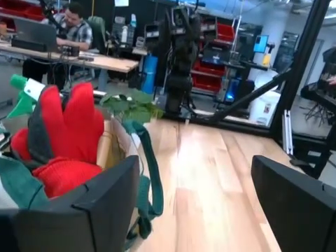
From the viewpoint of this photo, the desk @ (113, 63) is two hundred twenty centimetres away.
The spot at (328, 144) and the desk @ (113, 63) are one hundred ninety-two centimetres apart.
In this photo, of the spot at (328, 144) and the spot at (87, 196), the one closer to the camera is the spot at (87, 196).
